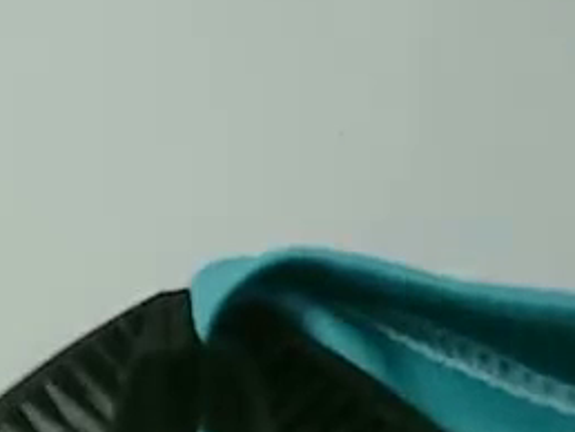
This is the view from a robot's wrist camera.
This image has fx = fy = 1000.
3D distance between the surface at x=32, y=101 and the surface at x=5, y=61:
31mm
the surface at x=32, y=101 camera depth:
600mm
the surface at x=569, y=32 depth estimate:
564mm
